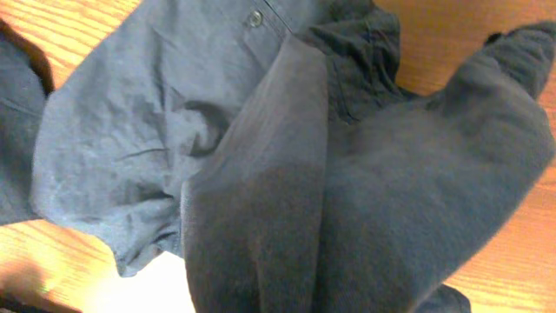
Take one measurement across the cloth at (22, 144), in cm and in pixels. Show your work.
True size ≈ 24.4 cm
Opposite edges: (22, 51), (22, 221)
Size in the image = 221 - 51 = 170 px
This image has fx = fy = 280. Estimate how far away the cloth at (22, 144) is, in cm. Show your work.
Depth = focal length * true size / size in the image = 280 * 24.4 / 170 = 40.2 cm
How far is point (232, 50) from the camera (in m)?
0.33
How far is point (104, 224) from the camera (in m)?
0.38
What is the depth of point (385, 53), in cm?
30.6
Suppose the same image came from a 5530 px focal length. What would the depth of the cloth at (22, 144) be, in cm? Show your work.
Depth = focal length * true size / size in the image = 5530 * 24.4 / 170 = 793.7 cm
